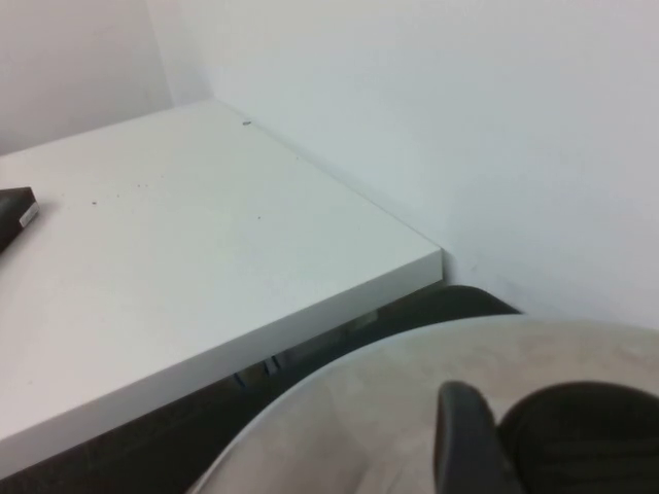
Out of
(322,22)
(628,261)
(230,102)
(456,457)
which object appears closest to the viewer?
(456,457)

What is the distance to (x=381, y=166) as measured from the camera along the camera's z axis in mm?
579

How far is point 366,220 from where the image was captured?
59.2 cm

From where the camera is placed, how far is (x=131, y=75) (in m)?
1.09

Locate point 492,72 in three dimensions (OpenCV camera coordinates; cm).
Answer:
(11.0, -12.5, 41.9)

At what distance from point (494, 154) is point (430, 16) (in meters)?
0.11

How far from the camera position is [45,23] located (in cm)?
99.6

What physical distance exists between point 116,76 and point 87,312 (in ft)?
2.25

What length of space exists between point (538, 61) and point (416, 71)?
0.12 meters

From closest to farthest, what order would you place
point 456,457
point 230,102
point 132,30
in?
point 456,457 < point 230,102 < point 132,30

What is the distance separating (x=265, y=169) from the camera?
28.39 inches

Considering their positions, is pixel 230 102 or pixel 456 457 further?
pixel 230 102

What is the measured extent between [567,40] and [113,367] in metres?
0.37

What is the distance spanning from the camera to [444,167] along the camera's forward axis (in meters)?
0.50

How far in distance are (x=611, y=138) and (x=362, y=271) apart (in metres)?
0.22

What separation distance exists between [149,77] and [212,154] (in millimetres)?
417

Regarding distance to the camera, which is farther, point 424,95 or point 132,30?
point 132,30

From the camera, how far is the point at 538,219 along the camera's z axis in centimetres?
43.0

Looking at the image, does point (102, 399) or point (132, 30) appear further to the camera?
point (132, 30)

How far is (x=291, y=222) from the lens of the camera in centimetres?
60.6

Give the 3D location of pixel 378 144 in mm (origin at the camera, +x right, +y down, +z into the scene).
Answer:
(46, -106, 570)

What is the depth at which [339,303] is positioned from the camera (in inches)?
19.68

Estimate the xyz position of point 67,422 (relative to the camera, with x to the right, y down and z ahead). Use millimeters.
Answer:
(-177, 110, 428)
